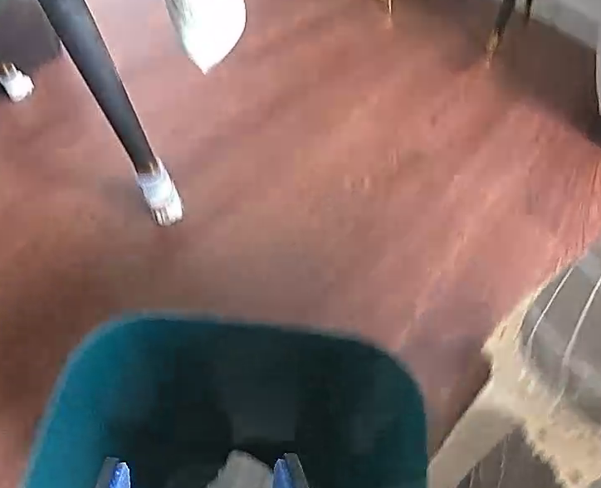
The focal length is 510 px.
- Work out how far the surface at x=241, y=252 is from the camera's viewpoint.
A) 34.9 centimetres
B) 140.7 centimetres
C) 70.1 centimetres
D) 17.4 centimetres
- C)
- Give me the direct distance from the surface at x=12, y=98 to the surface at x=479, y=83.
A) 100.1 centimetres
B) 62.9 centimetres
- A)
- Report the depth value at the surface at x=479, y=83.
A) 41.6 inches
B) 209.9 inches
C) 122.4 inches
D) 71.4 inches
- A)
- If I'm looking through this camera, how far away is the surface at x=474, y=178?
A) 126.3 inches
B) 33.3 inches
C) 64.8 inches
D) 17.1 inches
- B)
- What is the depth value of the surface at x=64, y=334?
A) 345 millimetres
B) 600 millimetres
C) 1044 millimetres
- B)
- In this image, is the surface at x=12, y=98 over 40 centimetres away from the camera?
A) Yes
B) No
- A)
